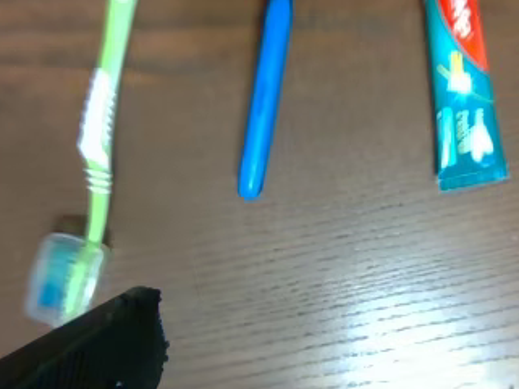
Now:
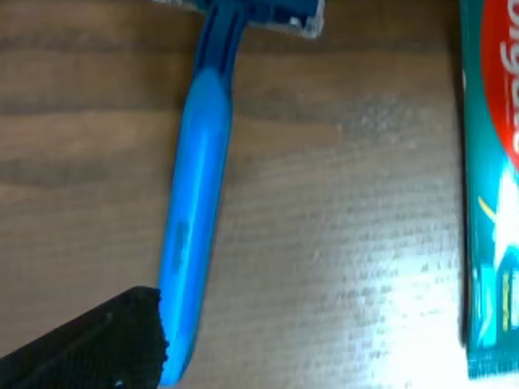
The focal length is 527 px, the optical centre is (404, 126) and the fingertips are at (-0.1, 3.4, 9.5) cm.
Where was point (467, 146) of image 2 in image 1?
[430, 34]
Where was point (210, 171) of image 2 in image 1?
[281, 53]
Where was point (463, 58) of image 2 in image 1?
out of view
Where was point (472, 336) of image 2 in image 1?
[441, 159]
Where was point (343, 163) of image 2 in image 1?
[355, 54]
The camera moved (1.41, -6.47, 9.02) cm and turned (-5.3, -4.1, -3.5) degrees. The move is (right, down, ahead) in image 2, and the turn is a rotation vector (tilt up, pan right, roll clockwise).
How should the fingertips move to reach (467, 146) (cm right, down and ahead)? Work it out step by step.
In image 1: (430, 34)
Lens distortion: small
With the camera's turn undone = (430, 34) rotated by (5.3, 4.1, 3.5) degrees = (476, -15)
Shift in y = -15 - 146 = -161 px
Pixels from centre = -15 - 126 = -141 px
Depth = (focal length * move down - pixels from centre * move ahead) / shift = (527 * (-6.47) - (-141) * 9.02) / (-161) = (-3409.69 - (-1271.82)) / (-161) = -2137.87 / (-161) = 13.3 cm
Right of the camera = (x - centre x) * depth / focal length = (467 - 404) * 13.3 / 527 = 1.6 cm
Down from the camera = (y - centre y) * depth / focal length = (146 - 126) * 13.3 / 527 = 0.5 cm
From the fingertips = (right, down, depth) - fingertips = (1.6, 0.5, 13.3) - (-0.1, 3.4, 9.5) = (1.7, -2.9, 3.8) cm
Between the fingers? no
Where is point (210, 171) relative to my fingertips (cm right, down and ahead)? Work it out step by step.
In image 1: (281, 53)
Lens distortion: small
With the camera's turn undone = (281, 53) rotated by (5.3, 4.1, 3.5) degrees = (325, -2)
Shift in y = -2 - 171 = -173 px
Pixels from centre = -2 - 126 = -128 px
Depth = (focal length * move down - pixels from centre * move ahead) / shift = (527 * (-6.47) - (-128) * 9.02) / (-173) = (-3409.69 - (-1154.56)) / (-173) = -2255.13 / (-173) = 13.0 cm
Right of the camera = (x - centre x) * depth / focal length = (210 - 404) * 13.0 / 527 = -4.8 cm
Down from the camera = (y - centre y) * depth / focal length = (171 - 126) * 13.0 / 527 = 1.1 cm
From the fingertips = (right, down, depth) - fingertips = (-4.8, 1.1, 13.0) - (-0.1, 3.4, 9.5) = (-4.7, -2.3, 3.5) cm
Between the fingers? no
